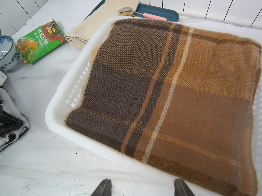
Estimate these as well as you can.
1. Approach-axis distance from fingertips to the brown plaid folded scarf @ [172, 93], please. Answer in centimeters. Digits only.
13.5
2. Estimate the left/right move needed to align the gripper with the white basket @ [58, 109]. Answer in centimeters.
left 15.6
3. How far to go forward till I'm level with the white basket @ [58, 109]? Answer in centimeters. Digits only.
14.8
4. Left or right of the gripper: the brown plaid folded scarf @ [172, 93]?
right
